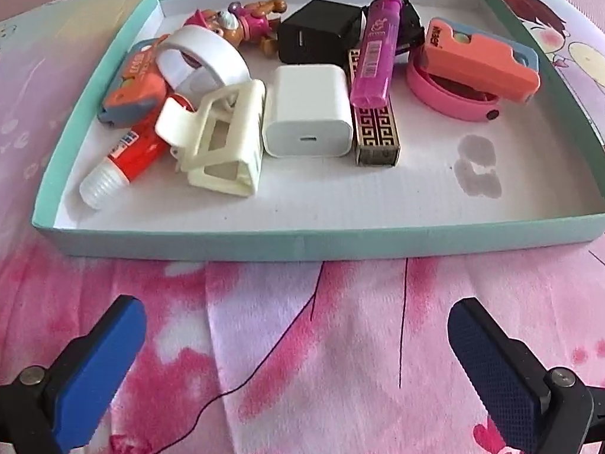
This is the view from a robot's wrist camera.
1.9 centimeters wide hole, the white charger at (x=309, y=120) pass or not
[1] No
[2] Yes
1
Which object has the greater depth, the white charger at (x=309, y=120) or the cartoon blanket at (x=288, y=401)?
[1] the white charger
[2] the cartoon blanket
1
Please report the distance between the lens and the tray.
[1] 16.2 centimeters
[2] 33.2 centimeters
1
